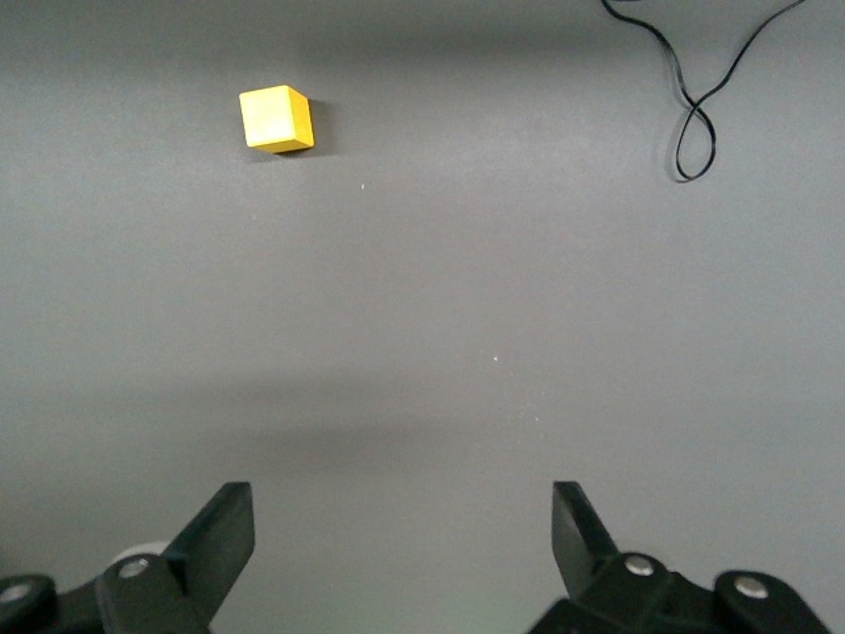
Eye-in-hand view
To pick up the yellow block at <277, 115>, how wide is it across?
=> Somewhere near 64 mm.
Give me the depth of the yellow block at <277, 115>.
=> That's 478 mm.
